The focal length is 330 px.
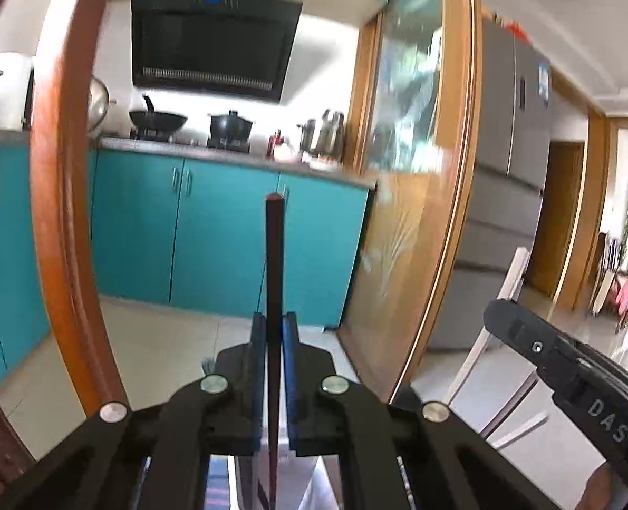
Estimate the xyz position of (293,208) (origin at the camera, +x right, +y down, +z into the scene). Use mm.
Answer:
(-87, -202, 1412)

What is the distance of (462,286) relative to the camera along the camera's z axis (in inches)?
60.10

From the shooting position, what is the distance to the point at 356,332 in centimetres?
145.2

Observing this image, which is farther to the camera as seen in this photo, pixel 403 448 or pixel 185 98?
pixel 185 98

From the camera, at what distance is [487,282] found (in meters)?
1.56

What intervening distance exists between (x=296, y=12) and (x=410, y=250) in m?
1.27

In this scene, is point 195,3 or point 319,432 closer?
point 319,432

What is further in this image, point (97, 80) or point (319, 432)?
point (97, 80)

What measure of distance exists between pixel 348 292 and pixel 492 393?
3.019 ft

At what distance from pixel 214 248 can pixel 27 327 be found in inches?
34.04

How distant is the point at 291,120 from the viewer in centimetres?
179.0

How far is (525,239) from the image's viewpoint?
61.23 inches

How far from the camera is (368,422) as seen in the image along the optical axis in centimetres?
6.5

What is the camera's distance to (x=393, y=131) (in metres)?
1.36

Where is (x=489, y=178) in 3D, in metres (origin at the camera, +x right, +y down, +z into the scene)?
(0.885, -0.365, 1.412)

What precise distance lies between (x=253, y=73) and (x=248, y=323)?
1.33 meters

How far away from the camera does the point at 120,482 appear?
0.05 metres
